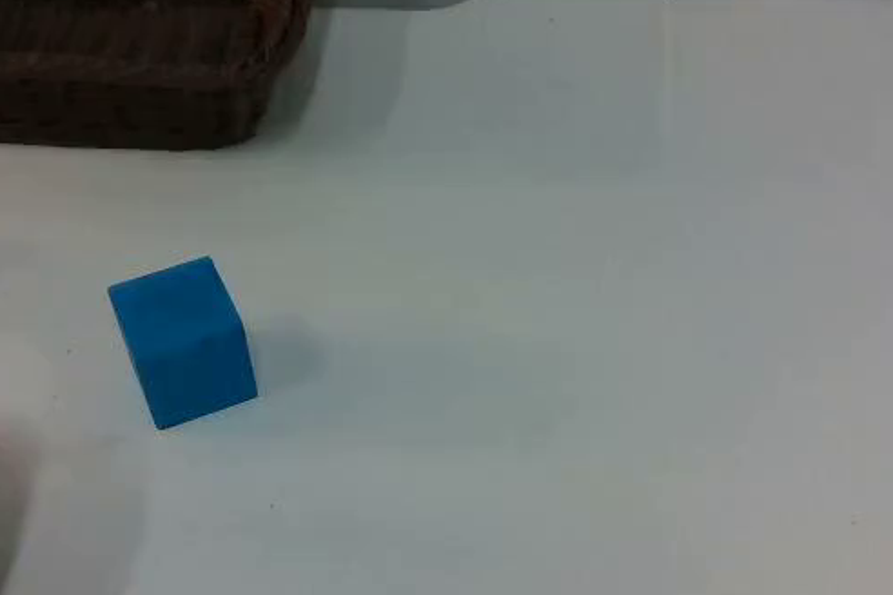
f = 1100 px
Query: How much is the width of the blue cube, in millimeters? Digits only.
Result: 48
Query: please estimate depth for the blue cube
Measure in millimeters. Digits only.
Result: 480
